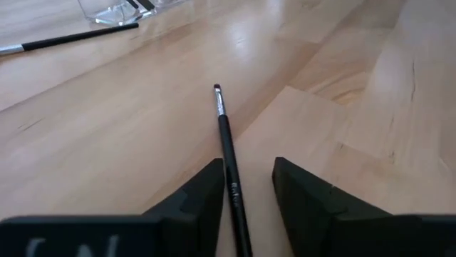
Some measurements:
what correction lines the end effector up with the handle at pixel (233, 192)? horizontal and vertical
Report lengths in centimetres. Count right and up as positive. -0.9, -0.5
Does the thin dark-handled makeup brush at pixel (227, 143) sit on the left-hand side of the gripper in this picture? Yes
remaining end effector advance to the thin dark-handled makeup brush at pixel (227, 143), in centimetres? 1.5
